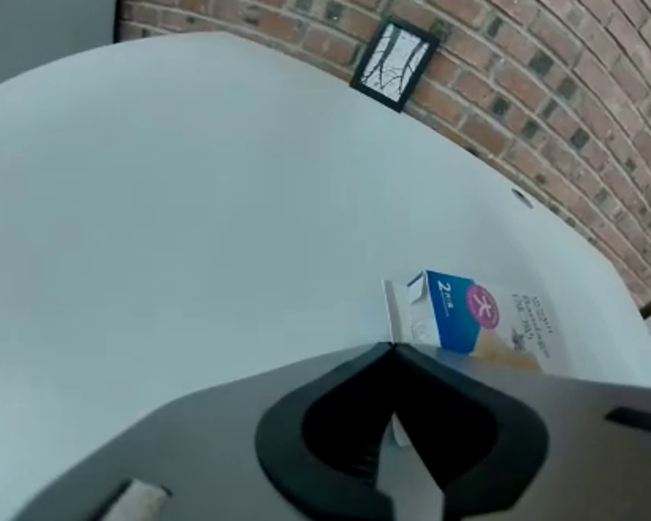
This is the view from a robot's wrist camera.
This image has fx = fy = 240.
The distance from the camera to point (x=483, y=160) is 0.410 m.
distance from point (x=366, y=322) to point (x=192, y=174) is roughly 0.156 m
Point (x=314, y=236) lies at roughly 0.167 m from the camera.
Point (x=472, y=193) and point (x=461, y=46) are 0.287 m apart.
The distance between the lens and point (x=472, y=193) is 0.292 m.
In this image, the depth of point (x=366, y=322) is roughly 0.142 m.
